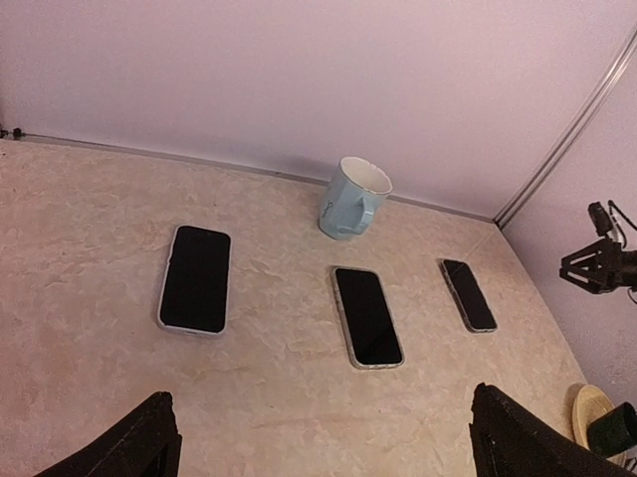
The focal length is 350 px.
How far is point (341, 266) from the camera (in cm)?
49.8
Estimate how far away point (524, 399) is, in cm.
45.7
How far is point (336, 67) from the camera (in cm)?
50.3
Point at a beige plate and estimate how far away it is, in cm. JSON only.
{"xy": [591, 404], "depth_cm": 49.3}
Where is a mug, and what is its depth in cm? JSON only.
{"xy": [359, 188], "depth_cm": 46.0}
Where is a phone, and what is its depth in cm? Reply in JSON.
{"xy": [193, 305], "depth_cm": 35.5}
